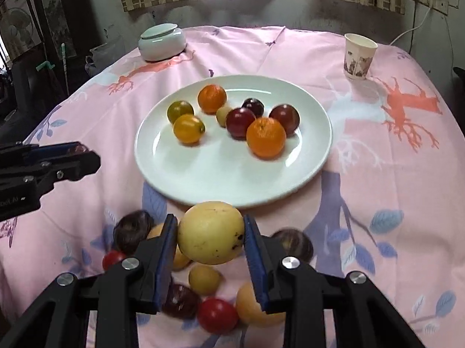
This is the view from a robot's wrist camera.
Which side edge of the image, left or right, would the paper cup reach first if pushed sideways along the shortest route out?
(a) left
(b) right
(b)
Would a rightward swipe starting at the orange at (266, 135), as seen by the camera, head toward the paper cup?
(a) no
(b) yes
(b)
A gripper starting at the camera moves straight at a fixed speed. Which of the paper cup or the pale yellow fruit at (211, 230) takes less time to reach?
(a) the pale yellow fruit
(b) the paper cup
(a)
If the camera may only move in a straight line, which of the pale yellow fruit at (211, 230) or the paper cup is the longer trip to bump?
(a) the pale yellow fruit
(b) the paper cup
(b)
